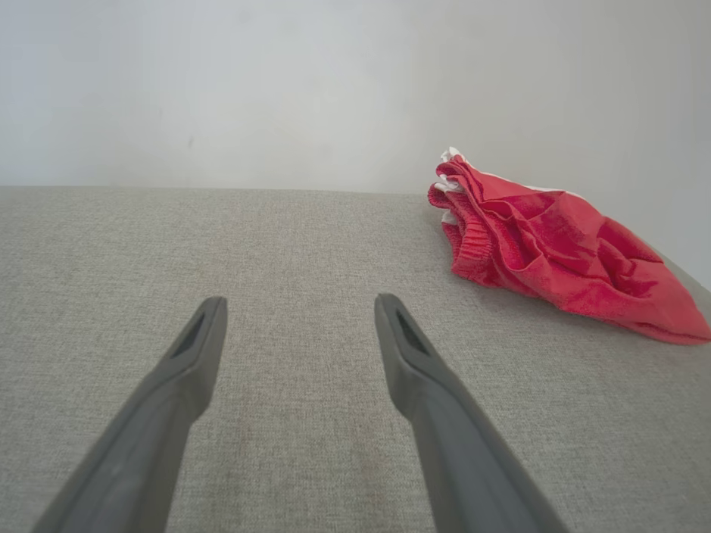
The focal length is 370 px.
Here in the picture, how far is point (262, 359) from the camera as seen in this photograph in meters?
0.185

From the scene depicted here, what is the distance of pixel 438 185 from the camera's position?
0.311 metres

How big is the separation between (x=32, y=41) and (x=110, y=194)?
250mm

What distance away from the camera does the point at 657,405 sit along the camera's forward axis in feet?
0.661

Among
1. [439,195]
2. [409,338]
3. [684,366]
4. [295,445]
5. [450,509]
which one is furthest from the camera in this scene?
[439,195]

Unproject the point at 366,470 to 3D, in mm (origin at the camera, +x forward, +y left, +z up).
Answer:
(149, -5, -85)

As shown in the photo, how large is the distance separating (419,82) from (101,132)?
412 millimetres

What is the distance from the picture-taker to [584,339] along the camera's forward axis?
23.3cm

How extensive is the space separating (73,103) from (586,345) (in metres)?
0.587

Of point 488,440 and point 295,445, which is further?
point 295,445

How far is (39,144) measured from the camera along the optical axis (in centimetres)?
45.3

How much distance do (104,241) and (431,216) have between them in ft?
0.889

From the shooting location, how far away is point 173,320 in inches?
7.72

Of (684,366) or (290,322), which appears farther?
(684,366)

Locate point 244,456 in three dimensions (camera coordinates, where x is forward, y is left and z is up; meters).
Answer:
(0.144, 0.046, -0.079)

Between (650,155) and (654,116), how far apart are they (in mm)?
57

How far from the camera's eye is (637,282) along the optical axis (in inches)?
9.45

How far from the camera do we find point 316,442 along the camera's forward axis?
0.154m

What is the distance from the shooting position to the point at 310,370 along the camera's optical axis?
7.24 inches

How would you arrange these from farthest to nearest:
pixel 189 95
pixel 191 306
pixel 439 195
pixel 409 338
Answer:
pixel 189 95 > pixel 439 195 > pixel 191 306 > pixel 409 338

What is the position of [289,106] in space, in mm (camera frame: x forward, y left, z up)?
(475, 84, 202)

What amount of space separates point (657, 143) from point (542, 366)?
52.3 cm

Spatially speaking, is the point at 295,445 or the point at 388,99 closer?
the point at 295,445
